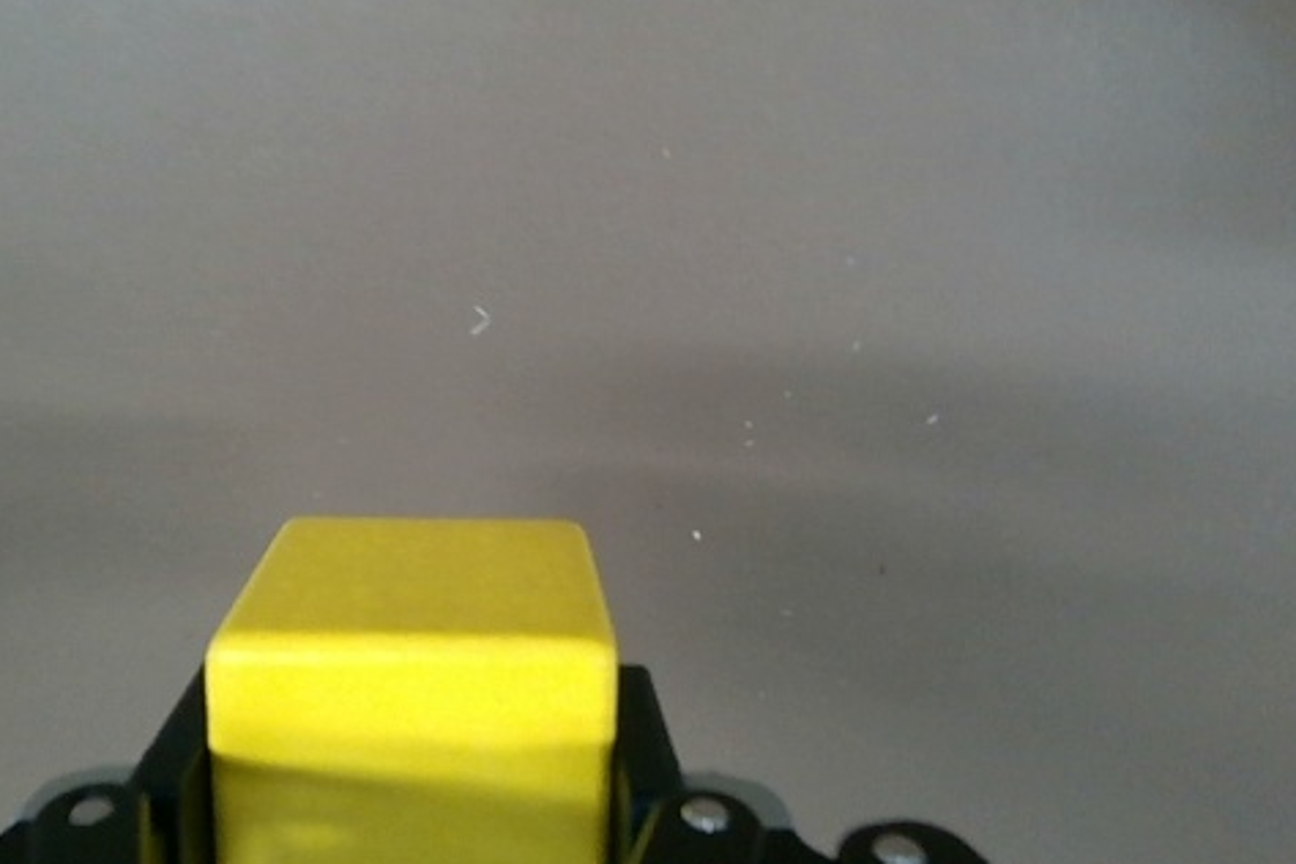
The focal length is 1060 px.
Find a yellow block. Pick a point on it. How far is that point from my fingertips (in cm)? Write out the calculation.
Where the fingertips would meet: at (432, 723), depth ~ 16.4 cm
Yellow block: at (406, 673), depth ~ 12.5 cm
Ahead = object depth - fingertip depth = 12.5 - 16.4 = -3.9 cm
Right of the fingertips ~ -0.1 cm
Down from the fingertips ~ -2.0 cm
Straight-line distance = sqrt(ahead**2 + right**2 + down**2) = sqrt((-3.9)**2 + (-0.1)**2 + (-2.0)**2) = 4.4 cm
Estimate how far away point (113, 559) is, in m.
0.352
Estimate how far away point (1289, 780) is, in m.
0.361
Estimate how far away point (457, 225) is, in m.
0.327
